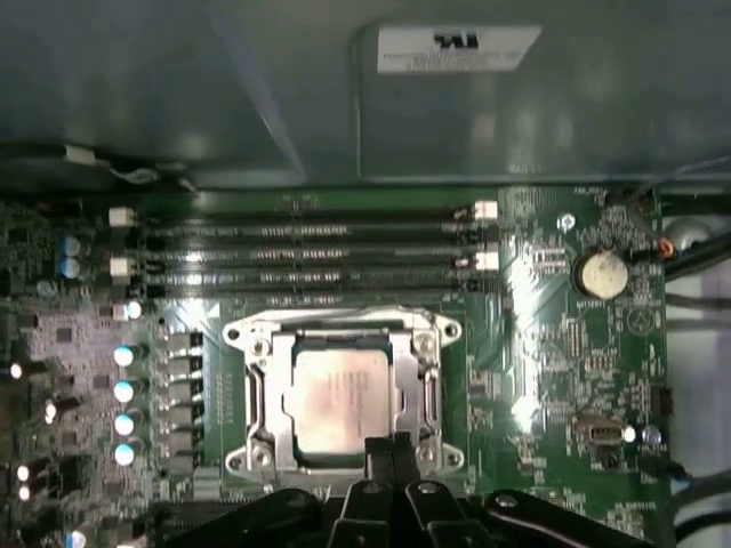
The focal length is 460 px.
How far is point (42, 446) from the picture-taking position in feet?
0.638

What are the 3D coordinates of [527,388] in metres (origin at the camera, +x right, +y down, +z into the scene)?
(0.072, 0.048, 0.197)

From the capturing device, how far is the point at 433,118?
0.411ft

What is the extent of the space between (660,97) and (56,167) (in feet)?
0.630

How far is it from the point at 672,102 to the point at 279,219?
0.143m

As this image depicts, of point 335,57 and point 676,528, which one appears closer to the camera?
point 335,57

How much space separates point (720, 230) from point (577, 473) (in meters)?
0.134

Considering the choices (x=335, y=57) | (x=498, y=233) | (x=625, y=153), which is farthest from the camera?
(x=498, y=233)

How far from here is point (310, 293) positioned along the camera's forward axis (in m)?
0.195

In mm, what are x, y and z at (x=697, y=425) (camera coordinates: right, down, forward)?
(158, 69, 212)

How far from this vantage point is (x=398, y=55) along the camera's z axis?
0.298 feet

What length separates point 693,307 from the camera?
21.4 centimetres

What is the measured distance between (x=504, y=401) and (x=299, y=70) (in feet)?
0.521

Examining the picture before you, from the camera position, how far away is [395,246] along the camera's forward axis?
0.196 meters

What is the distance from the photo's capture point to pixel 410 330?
0.192 metres

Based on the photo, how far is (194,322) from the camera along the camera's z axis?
196 mm

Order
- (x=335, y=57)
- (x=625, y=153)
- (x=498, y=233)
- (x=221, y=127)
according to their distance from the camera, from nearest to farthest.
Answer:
(x=335, y=57)
(x=221, y=127)
(x=625, y=153)
(x=498, y=233)

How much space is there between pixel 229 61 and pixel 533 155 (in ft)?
0.373

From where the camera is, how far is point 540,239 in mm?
199

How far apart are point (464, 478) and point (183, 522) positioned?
0.121m

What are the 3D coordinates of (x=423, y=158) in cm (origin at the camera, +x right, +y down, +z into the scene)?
(2.2, -4.4, 16.5)

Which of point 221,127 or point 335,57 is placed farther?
point 221,127

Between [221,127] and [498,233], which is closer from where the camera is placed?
[221,127]
